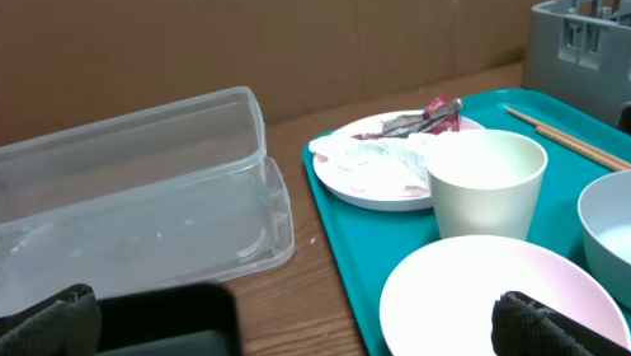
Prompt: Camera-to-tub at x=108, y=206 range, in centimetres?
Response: 30.5 cm

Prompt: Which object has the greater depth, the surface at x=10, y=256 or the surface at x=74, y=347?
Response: The surface at x=10, y=256

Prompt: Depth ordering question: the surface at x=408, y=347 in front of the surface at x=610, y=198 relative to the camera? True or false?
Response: True

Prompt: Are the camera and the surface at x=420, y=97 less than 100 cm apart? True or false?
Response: True

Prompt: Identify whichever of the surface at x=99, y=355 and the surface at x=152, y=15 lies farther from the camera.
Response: The surface at x=152, y=15

